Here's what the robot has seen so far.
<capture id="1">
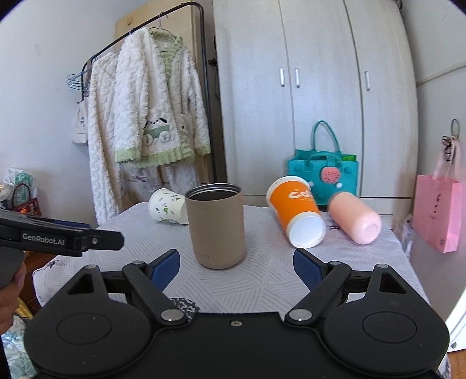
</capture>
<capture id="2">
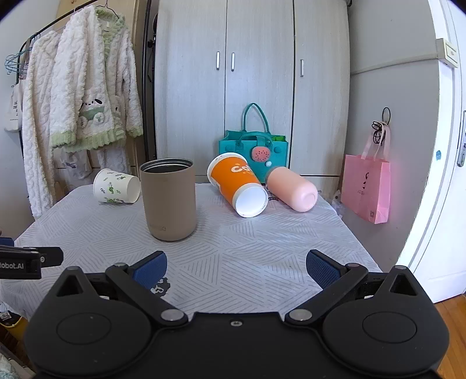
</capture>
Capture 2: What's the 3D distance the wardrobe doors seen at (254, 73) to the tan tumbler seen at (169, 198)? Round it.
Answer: 37 in
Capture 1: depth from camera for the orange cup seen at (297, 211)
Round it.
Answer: 12 in
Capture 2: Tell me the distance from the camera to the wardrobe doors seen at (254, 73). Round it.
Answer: 37 in
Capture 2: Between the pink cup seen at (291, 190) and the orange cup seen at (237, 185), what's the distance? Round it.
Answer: 4 in
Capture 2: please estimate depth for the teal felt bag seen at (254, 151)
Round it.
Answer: 34 in
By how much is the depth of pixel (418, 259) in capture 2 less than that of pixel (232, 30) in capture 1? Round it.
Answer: 8 in
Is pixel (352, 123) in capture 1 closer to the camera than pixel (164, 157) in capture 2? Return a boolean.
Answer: true
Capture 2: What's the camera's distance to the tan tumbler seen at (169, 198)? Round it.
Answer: 10 in
